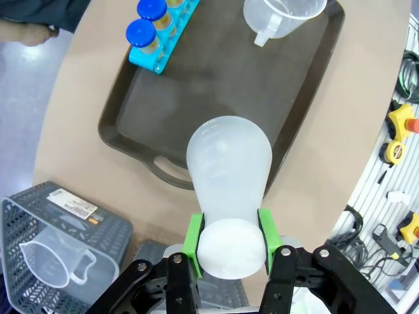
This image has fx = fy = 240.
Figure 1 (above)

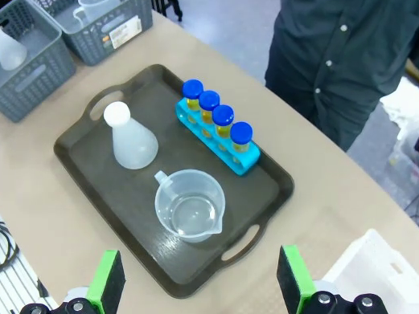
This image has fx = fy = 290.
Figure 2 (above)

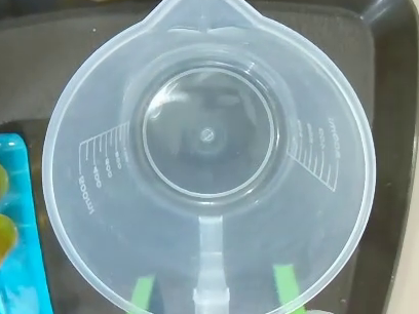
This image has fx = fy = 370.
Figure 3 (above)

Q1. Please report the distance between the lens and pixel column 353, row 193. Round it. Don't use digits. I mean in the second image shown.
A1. Fifty-one centimetres.

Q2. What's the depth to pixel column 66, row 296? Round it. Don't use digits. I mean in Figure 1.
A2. Forty-four centimetres.

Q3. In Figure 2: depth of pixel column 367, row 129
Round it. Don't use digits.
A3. One hundred fifty-eight centimetres.

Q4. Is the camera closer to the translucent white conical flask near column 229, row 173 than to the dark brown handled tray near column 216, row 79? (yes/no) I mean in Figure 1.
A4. Yes.

